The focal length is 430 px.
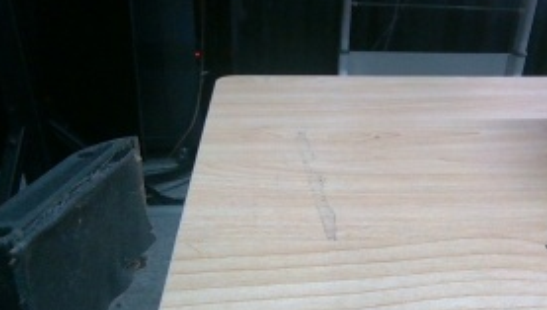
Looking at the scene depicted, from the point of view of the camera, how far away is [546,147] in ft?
1.185

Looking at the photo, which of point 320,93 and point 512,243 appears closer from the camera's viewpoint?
point 512,243

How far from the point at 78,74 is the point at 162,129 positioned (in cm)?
30.4

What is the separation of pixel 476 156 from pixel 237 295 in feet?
0.777

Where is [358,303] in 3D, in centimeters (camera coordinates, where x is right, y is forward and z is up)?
(4.1, 20.6, -7.2)

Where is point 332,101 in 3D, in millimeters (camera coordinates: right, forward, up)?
(64, 453, 57)

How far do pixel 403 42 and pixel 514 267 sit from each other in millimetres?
1349

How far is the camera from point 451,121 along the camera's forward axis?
16.12 inches

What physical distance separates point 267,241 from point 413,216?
0.097 metres

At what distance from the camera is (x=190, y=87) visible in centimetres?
140.4

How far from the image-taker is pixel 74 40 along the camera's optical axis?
1263mm

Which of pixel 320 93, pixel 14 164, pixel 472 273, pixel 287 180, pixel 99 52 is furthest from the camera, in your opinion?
pixel 99 52

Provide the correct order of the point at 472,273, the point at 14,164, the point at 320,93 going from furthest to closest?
the point at 14,164 > the point at 320,93 > the point at 472,273

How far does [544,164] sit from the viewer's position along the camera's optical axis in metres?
0.331

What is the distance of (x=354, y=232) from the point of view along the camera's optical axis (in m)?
0.256

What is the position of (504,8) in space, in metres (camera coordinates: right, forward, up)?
(0.817, 1.428, 0.517)

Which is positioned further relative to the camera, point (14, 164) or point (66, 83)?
point (66, 83)

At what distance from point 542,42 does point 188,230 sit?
170.4cm

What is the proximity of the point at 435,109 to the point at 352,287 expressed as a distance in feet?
0.926

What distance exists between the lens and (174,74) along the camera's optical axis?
138.2 centimetres

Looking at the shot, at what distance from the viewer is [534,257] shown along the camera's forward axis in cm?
23.3

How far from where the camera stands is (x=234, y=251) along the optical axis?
0.240 metres
